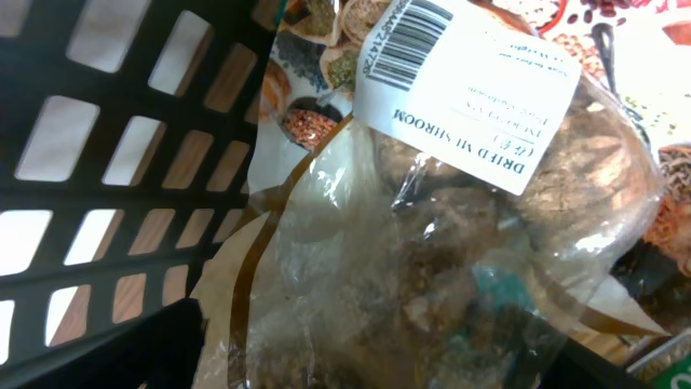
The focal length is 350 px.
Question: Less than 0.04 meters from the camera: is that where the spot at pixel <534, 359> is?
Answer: No.

